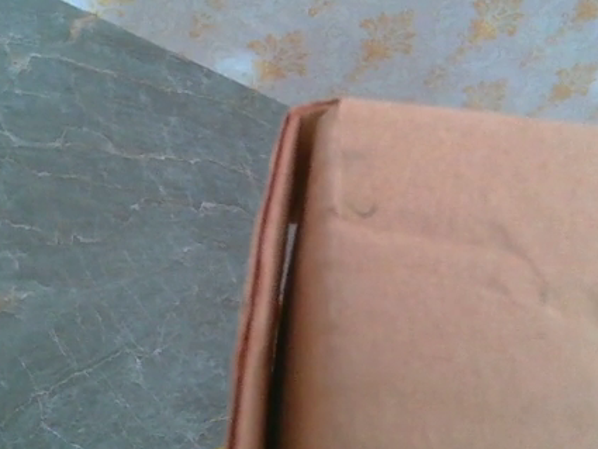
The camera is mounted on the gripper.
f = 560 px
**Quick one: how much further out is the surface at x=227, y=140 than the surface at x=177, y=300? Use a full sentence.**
The surface at x=227, y=140 is farther from the camera than the surface at x=177, y=300 by 0.119 metres.

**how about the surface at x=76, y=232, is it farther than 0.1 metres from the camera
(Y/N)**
Y.

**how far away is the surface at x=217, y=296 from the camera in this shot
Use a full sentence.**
Along the camera's viewing axis, the surface at x=217, y=296 is 0.318 metres out.

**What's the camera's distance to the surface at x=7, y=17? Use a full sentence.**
The range from the camera to the surface at x=7, y=17 is 0.338 metres.

